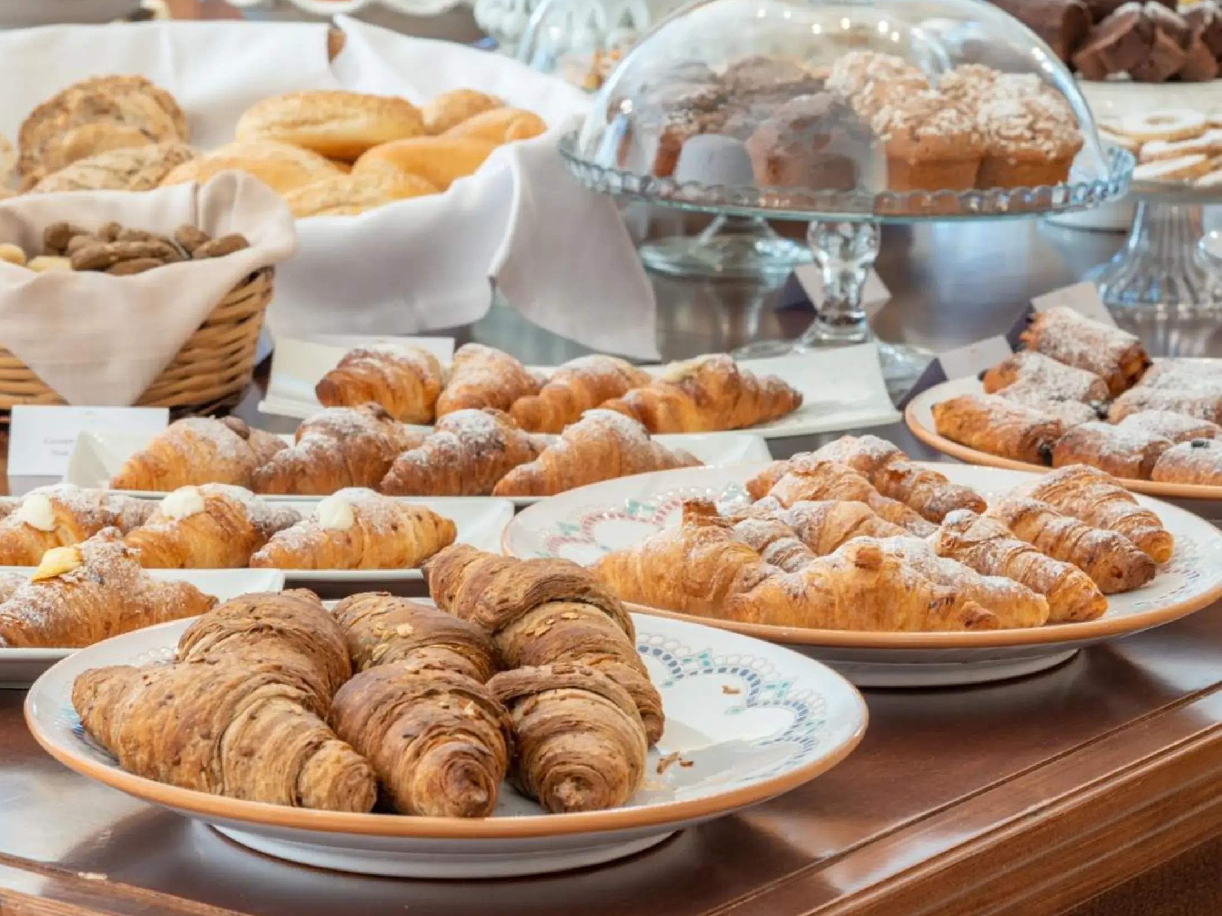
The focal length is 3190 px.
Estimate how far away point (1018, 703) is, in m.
1.312
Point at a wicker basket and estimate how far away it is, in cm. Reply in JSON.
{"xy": [176, 386], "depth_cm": 170.2}
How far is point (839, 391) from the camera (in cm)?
172.8
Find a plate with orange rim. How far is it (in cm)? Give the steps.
Position in the image: (691, 768)
Endpoints: (52, 755), (858, 742)
Span in pixels = √((858 − 52)² + (755 − 742)²) = 806 px
Actual span ≈ 29.6 cm
Depth = focal length × actual span / span in pixels = 3190 × 29.6 / 806 = 117.2 cm
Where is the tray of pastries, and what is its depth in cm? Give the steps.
Position in the image: (445, 725)
Endpoints: (26, 712), (865, 718)
Span in pixels = √((865 − 26)² + (718 − 712)²) = 839 px
Actual span ≈ 30.5 cm
Depth = focal length × actual span / span in pixels = 3190 × 30.5 / 839 = 116.0 cm
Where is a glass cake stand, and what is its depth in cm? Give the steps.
Position in the image: (845, 119)
Endpoints: (595, 104), (1129, 154)
Span in pixels = √((1129 − 595)² + (154 − 104)²) = 536 px
Actual span ≈ 29.9 cm
Depth = focal length × actual span / span in pixels = 3190 × 29.9 / 536 = 177.9 cm
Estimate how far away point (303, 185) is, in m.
1.949
